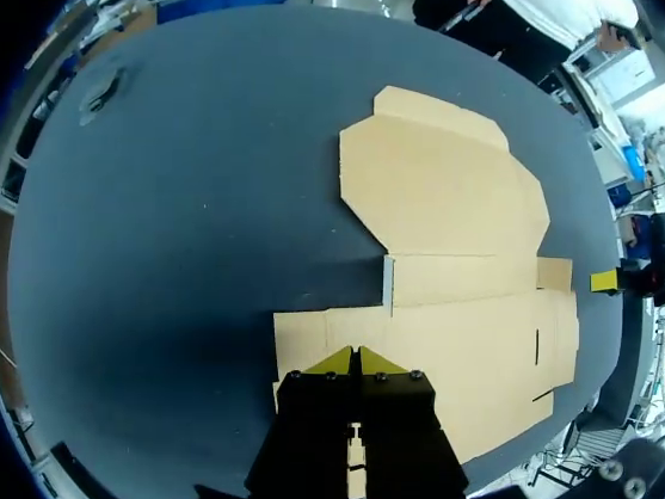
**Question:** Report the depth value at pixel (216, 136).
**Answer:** 18.9 centimeters

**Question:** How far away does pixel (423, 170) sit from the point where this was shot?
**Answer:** 21.3 centimeters

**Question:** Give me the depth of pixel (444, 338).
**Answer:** 18.7 centimeters

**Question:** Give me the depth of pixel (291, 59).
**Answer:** 22.0 centimeters

